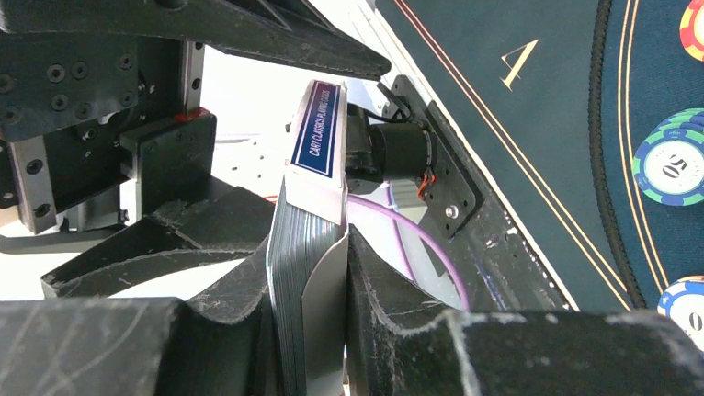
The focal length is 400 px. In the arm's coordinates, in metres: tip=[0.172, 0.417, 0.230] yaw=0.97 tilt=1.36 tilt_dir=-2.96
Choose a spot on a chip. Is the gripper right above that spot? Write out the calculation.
Chip: pixel (680, 303)
Spot straight below the gripper: (695, 224)
Error right in the image ≈ 0.003 m
Error up in the image ≈ -0.040 m
Image right, in the arm's axes = (cos(yaw), sin(yaw)) = (cos(0.97), sin(0.97)) = (0.565, 0.825)
Image up, in the arm's axes = (-sin(yaw), cos(yaw)) = (-0.825, 0.565)
Move = error right × image right + error up × image up = 0.003 × (0.565, 0.825) + (-0.040) × (-0.825, 0.565) = (0.035, -0.020) m
Goal = tip + move = (0.172, 0.417) + (0.035, -0.020) = (0.207, 0.397) m
Length of the move = √(0.035² + (-0.020)²) = 0.040 m
Lined up (within 0.02 m)? 0.040 ≥ 0.02, so no
